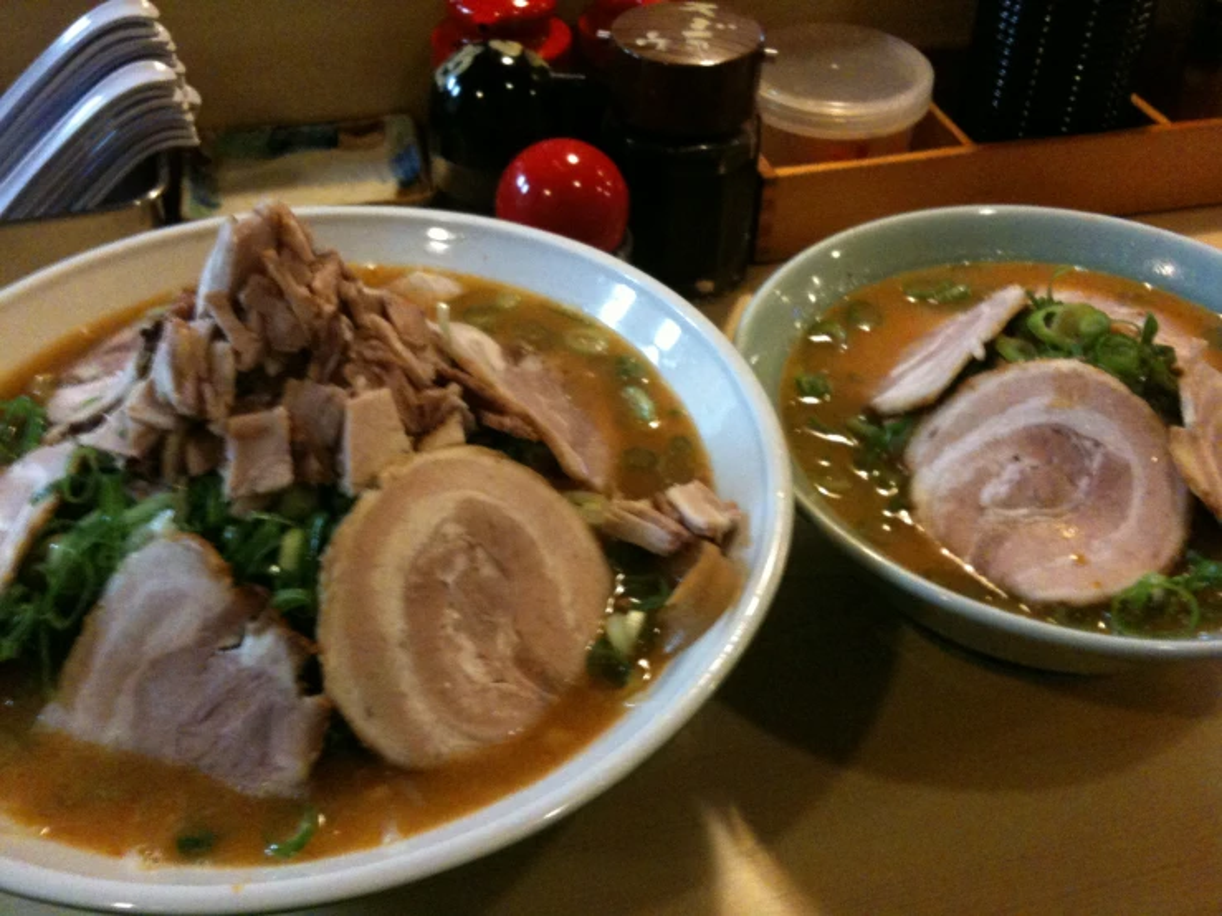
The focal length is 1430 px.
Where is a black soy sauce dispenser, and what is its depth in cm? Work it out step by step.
Pixel: (485, 119)
Opposite edges: (448, 207), (515, 42)
Apparent size = sqrt((515 - 448)**2 + (207 - 42)**2) = 178 px
True size ~ 7.4 cm
Depth = focal length * true size / apparent size = 1430 * 7.4 / 178 = 59.4 cm
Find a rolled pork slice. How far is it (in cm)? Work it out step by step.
Pixel: (457, 604)
Opposite edges: (381, 753), (526, 468)
Apparent size = sqrt((526 - 381)**2 + (753 - 468)**2) = 320 px
True size ~ 9.2 cm
Depth = focal length * true size / apparent size = 1430 * 9.2 / 320 = 41.1 cm
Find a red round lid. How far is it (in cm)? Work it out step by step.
Pixel: (566, 192)
Opposite edges: (505, 172), (627, 214)
Apparent size = sqrt((627 - 505)**2 + (214 - 172)**2) = 129 px
True size ~ 5.1 cm
Depth = focal length * true size / apparent size = 1430 * 5.1 / 129 = 56.5 cm
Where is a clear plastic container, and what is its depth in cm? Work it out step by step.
Pixel: (840, 93)
Opposite edges: (759, 108), (933, 78)
Apparent size = sqrt((933 - 759)**2 + (108 - 78)**2) = 177 px
True size ~ 7.8 cm
Depth = focal length * true size / apparent size = 1430 * 7.8 / 177 = 63.0 cm
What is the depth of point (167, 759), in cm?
40.5
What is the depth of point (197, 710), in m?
0.405
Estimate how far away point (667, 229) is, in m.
0.589
